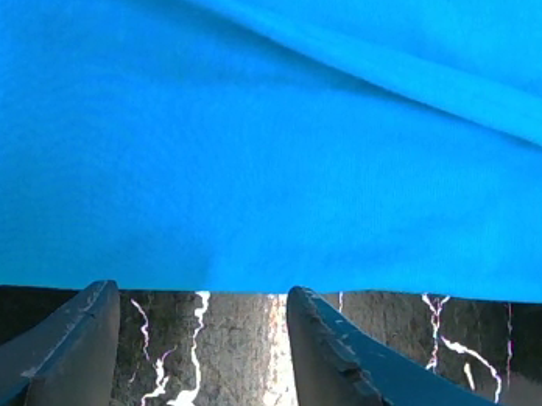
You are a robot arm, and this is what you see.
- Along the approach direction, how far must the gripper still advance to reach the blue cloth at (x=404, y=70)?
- 4.4 inches
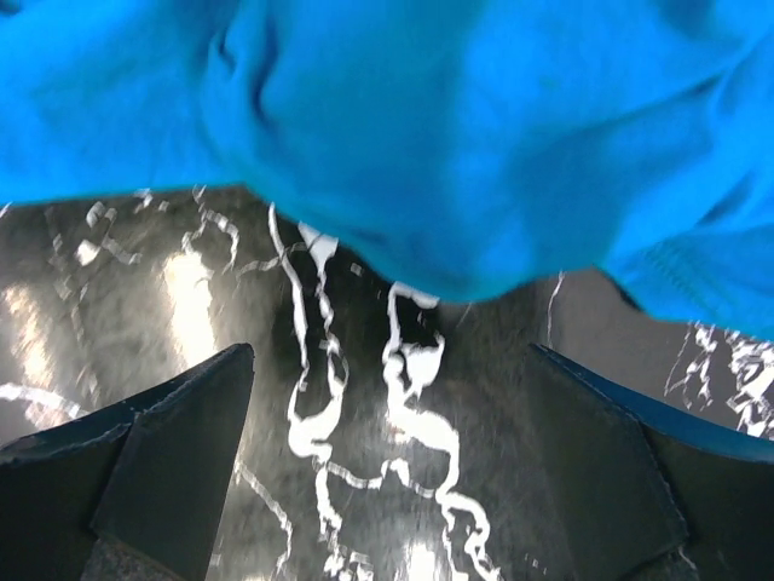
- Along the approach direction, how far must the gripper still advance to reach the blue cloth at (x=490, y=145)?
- 0.9 inches
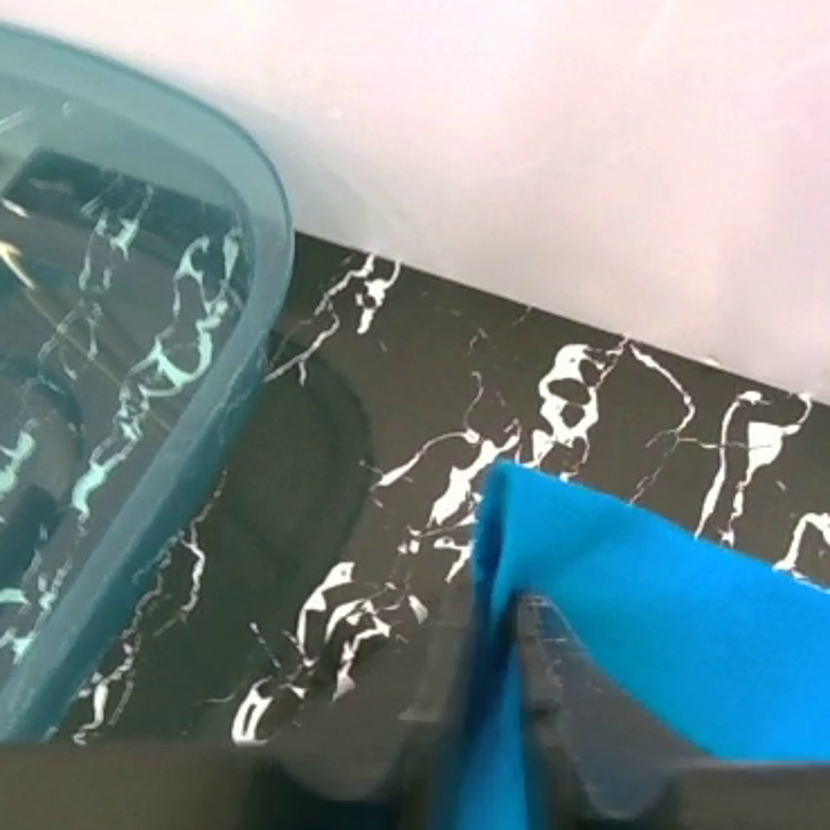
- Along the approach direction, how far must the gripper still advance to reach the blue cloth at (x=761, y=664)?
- 0.3 inches
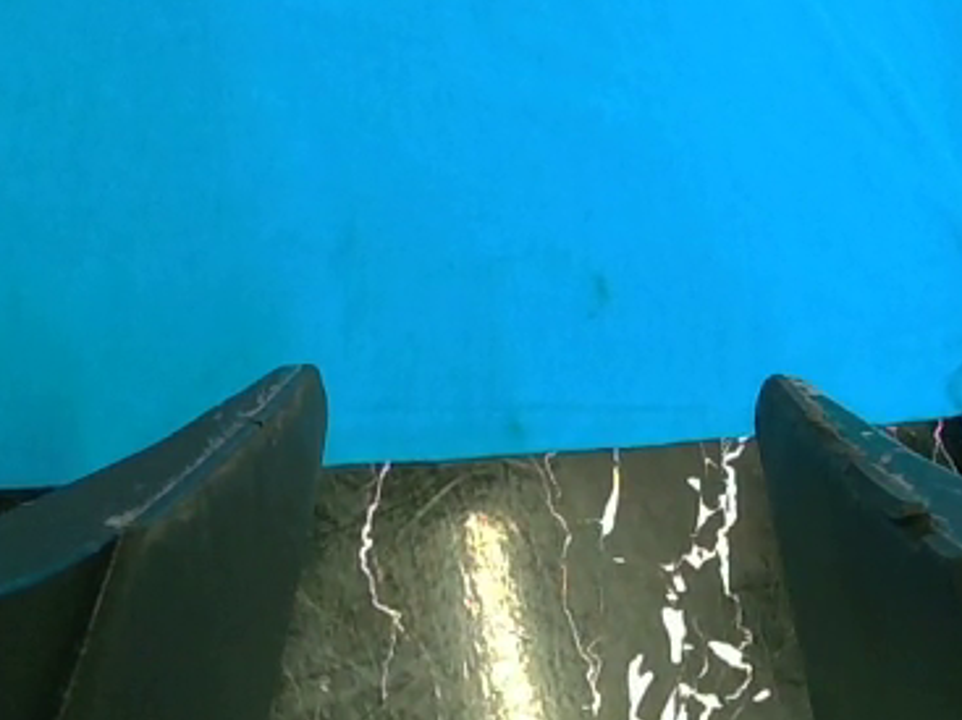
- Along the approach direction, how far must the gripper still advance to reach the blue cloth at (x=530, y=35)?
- 6.8 inches
